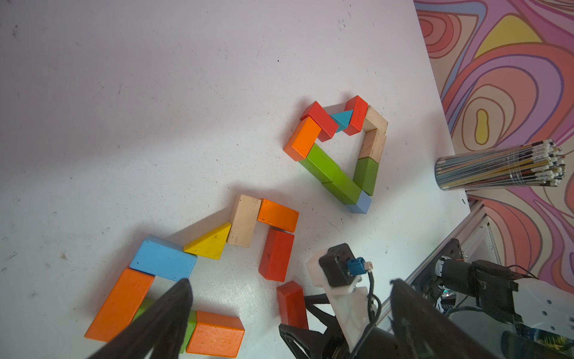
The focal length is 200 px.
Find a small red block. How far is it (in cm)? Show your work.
Position in the image: (315, 111)
Endpoints: (306, 108), (332, 136)
Apparent span = sqrt((332 - 306)^2 + (136 - 108)^2) = 38 px
Actual span ≈ 6.2 cm
Depth = focal length * actual span / apparent span = 200 * 6.2 / 38 = 32.6 cm
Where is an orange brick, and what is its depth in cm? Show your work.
Position in the image: (218, 333)
Endpoints: (193, 331), (242, 340)
Apparent span = sqrt((242 - 193)^2 + (340 - 331)^2) = 50 px
Actual span ≈ 5.8 cm
Depth = focal length * actual span / apparent span = 200 * 5.8 / 50 = 23.2 cm
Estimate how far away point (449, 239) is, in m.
0.514
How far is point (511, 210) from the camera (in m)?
0.575
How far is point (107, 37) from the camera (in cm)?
23.5
